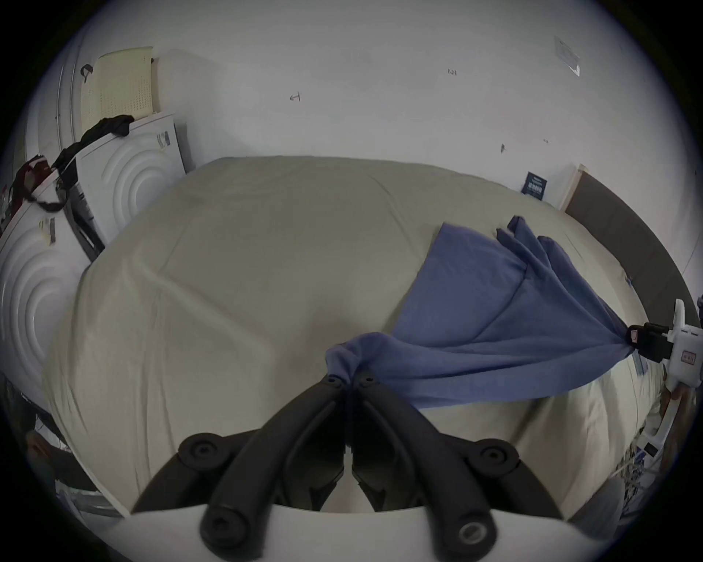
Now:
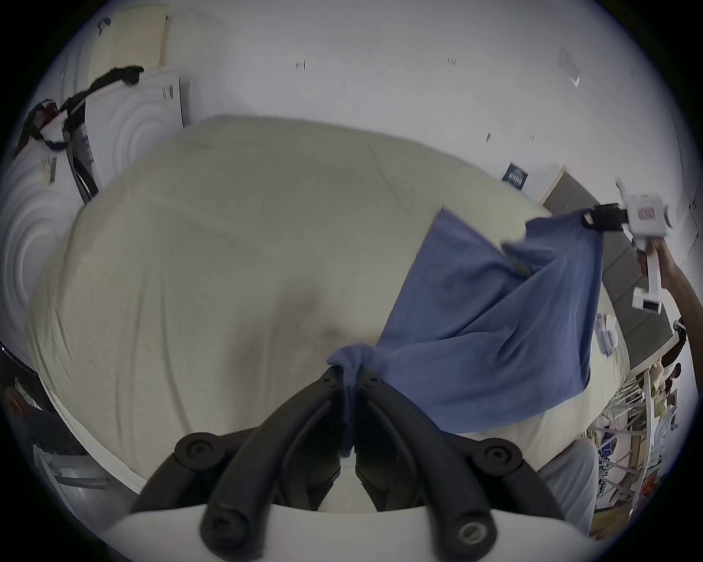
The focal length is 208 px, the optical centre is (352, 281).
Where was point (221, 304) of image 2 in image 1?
[218, 416]
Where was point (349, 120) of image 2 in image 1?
[356, 149]
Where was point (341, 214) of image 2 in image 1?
[345, 292]
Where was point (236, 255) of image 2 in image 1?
[229, 357]
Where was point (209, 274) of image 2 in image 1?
[204, 380]
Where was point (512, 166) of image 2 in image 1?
[530, 175]
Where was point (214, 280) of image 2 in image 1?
[209, 387]
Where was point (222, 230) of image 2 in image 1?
[214, 322]
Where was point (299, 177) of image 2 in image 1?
[298, 239]
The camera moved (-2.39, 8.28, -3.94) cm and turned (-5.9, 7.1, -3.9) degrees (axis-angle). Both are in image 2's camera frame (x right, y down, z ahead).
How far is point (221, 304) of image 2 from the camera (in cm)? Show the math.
Match in image 1: (218, 416)
Lens distortion: too large to triangulate
Depth by eye ≈ 17.8 cm
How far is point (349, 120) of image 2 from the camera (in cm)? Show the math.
Match in image 1: (356, 149)
Lens distortion: too large to triangulate
Depth by eye ≈ 77.2 cm
